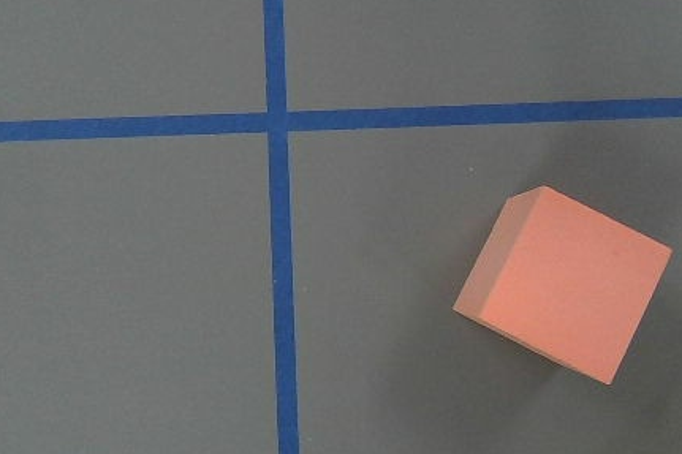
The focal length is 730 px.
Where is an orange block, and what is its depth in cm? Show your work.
Location: (564, 279)
Endpoints: (530, 348), (598, 212)
Apparent size = sqrt((598 - 530)^2 + (348 - 212)^2) = 152 px
Physical size: about 6.3 cm
Distance = focal length * physical size / apparent size = 730 * 6.3 / 152 = 30.3 cm
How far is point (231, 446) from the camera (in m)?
0.355
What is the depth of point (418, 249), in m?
0.363
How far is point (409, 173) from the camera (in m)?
0.366
